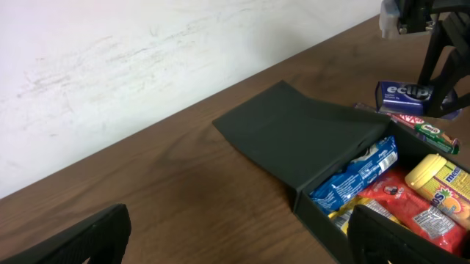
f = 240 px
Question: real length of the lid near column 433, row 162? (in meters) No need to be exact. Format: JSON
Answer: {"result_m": 0.06}

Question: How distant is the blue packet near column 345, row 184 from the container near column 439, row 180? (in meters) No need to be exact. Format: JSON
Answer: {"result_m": 0.11}

